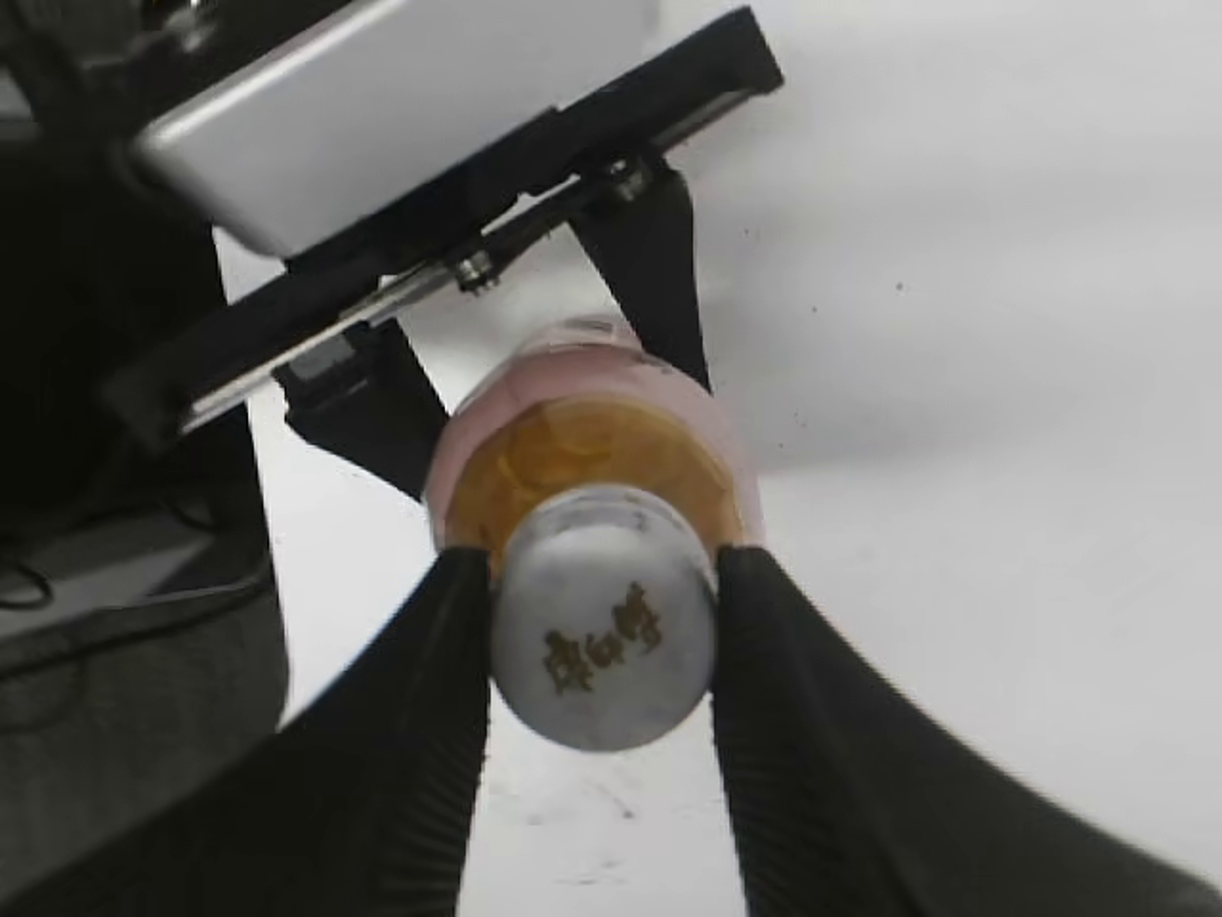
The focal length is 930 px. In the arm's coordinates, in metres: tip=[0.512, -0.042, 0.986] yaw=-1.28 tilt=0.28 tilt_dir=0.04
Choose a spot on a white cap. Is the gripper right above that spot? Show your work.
White cap: at (600, 640)
Where the gripper would land: (606, 619)
Offset right in the picture ≈ -0.002 m
Offset up in the picture ≈ 0.001 m
Picture right, in the arm's axes = (cos(yaw), sin(yaw)) = (cos(-1.28), sin(-1.28)) = (0.287, -0.958)
Picture up, in the arm's axes = (-sin(yaw), cos(yaw)) = (0.958, 0.287)
Move = offset right · picture right + offset up · picture up = -0.002 · (0.287, -0.958) + 0.001 · (0.958, 0.287) = (0.000, 0.002) m
New position = tip + move = (0.512, -0.042) + (0.000, 0.002) = (0.512, -0.040) m
Distance to move = √(0.000² + 0.002²) = 0.002 m
Lined up (within 0.02 m)? 0.002 < 0.02, so yes
